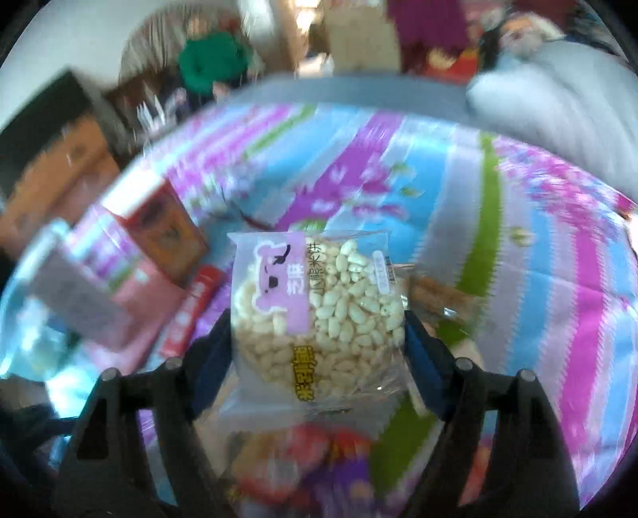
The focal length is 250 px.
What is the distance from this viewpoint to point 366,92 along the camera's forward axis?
2.121ft

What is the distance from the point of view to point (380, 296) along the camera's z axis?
103mm

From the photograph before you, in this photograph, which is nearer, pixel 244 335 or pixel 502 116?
pixel 244 335

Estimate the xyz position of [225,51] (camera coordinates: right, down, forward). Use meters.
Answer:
(-0.614, -1.388, 1.177)

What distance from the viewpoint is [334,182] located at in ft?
1.221

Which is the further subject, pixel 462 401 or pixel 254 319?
pixel 254 319

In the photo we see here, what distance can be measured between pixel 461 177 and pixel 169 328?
1.564 ft

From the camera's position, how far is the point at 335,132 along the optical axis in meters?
0.480

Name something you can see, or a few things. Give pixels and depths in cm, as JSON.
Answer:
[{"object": "striped bedspread", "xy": [518, 279], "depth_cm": 21.8}]

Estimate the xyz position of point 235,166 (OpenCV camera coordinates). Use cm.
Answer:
(-16.3, -17.7, 46.5)

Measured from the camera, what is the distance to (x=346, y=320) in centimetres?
9.7

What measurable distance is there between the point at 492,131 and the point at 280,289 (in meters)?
0.619

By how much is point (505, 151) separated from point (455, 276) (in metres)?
0.346

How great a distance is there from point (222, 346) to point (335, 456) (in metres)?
0.159

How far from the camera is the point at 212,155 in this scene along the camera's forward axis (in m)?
0.524

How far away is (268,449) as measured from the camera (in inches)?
6.21

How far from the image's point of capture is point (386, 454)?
14.9 centimetres

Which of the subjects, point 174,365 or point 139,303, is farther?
point 139,303
